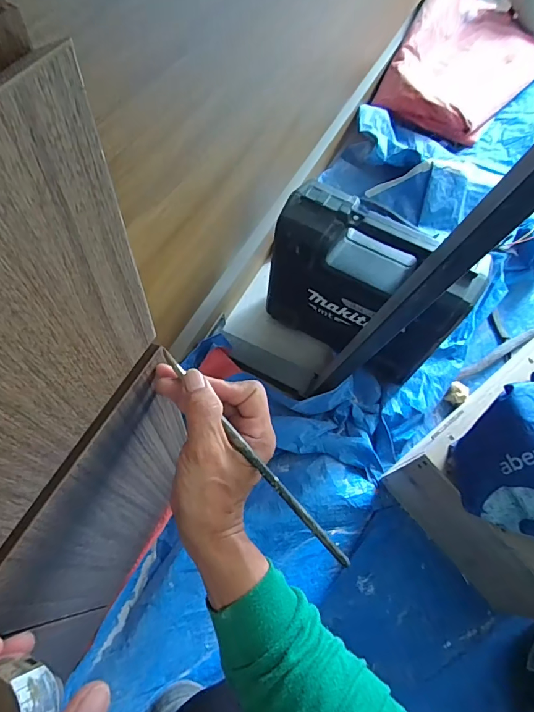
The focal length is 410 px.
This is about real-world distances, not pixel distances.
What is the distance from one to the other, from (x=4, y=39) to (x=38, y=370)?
0.133m

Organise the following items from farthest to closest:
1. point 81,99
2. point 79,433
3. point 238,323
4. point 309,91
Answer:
point 238,323 → point 309,91 → point 79,433 → point 81,99

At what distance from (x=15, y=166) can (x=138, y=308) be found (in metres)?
0.131

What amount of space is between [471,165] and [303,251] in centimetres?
61.2

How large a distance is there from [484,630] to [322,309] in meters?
0.595

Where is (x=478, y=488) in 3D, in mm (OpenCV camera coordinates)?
(268, 169, 530)

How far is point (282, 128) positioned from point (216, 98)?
0.925 ft

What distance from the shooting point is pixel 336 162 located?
44.14 inches

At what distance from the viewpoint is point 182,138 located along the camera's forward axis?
17.42 inches

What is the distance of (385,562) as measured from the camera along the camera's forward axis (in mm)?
699

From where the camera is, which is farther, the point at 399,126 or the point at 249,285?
the point at 399,126

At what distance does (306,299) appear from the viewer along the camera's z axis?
2.533ft

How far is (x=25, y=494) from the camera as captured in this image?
237mm

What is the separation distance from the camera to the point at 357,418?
30.06 inches

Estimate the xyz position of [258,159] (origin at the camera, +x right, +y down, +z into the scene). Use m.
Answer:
(-0.016, -0.316, 0.669)

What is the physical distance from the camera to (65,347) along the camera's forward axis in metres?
0.212

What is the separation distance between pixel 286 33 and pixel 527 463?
0.625 metres

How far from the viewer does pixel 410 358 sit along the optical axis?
0.750 meters

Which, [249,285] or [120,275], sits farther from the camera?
[249,285]

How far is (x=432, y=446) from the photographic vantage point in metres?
0.612

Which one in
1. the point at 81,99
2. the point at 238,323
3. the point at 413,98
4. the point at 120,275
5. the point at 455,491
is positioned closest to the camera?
the point at 81,99

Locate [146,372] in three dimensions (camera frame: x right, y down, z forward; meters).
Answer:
(-0.097, 0.014, 0.326)

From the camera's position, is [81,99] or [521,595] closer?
[81,99]
